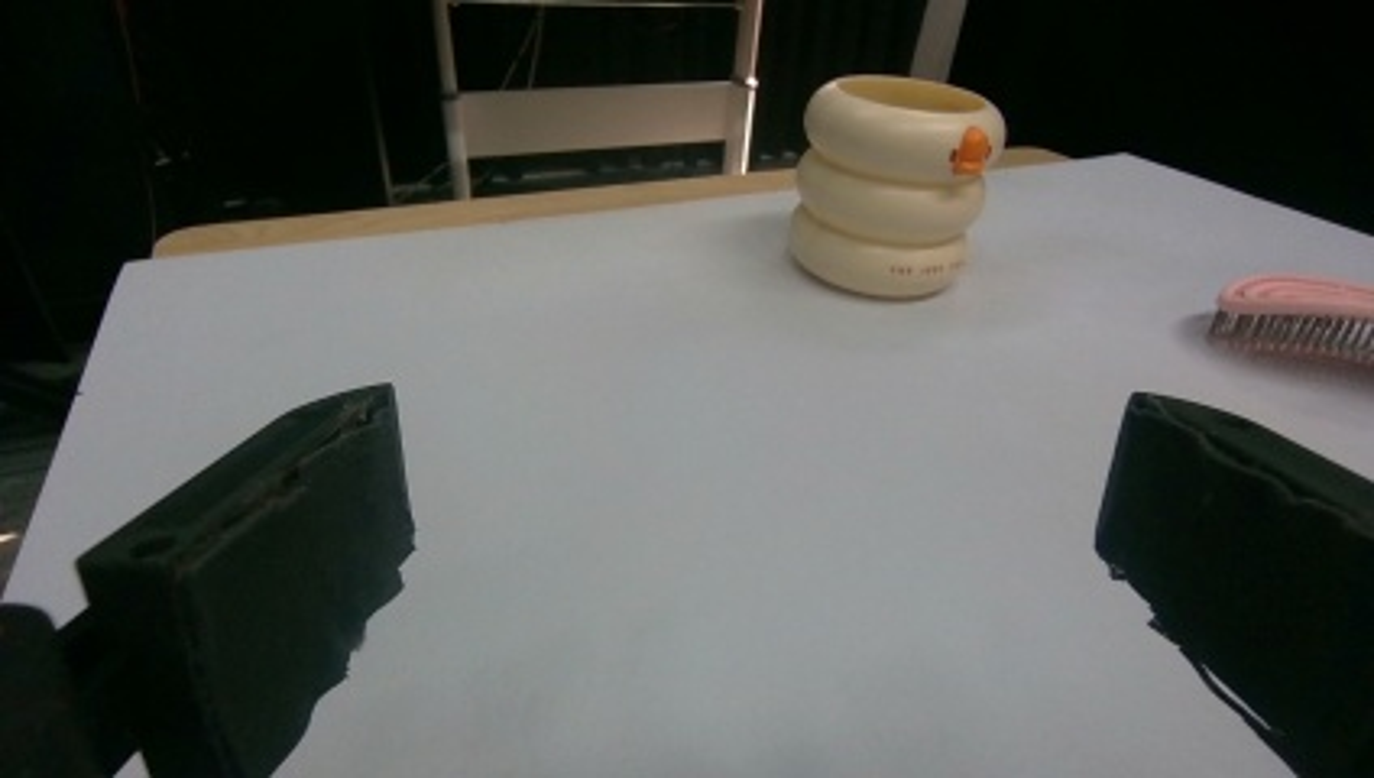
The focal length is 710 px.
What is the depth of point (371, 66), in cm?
146.3
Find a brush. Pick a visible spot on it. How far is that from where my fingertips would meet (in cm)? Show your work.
Where the fingertips would meet: at (746, 436), depth ≈ 11.4 cm
Brush: at (1284, 316), depth ≈ 36.3 cm
Ahead = object depth - fingertip depth = 36.3 - 11.4 = 24.9 cm
Right of the fingertips ≈ 30.1 cm
Down from the fingertips ≈ -4.6 cm
Distance = √(ahead² + right² + down²) = √(24.9² + 30.1² + (-4.6)²) = 39.3 cm
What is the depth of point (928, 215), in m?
0.356
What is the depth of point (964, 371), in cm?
33.4
